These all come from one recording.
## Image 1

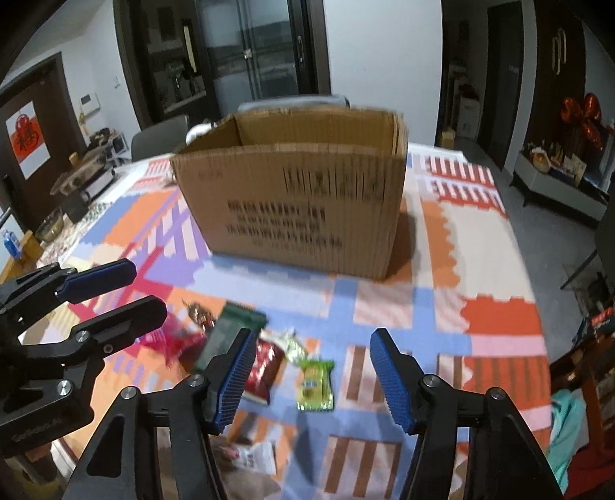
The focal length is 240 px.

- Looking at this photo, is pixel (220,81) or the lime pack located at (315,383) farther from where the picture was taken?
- Pixel (220,81).
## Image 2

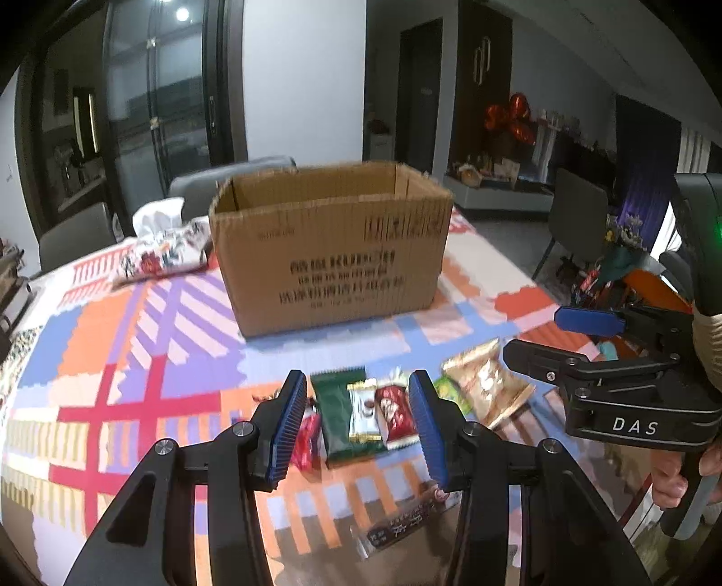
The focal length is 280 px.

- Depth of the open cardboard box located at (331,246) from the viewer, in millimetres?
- 250 mm.
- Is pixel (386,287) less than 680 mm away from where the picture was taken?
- Yes.
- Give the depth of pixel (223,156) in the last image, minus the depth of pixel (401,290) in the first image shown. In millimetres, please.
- 923 mm.
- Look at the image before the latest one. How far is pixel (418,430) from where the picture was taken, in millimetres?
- 57 mm.
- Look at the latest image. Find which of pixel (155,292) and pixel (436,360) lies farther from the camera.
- Pixel (155,292).
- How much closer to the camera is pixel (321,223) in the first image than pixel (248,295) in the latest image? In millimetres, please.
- 38 mm.
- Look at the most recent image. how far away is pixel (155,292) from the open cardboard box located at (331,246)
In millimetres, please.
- 331 mm.
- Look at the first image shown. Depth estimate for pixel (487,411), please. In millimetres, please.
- 52 mm.
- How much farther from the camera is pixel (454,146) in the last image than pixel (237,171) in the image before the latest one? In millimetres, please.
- 1953 mm.
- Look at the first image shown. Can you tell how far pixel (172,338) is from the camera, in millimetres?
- 206 mm.
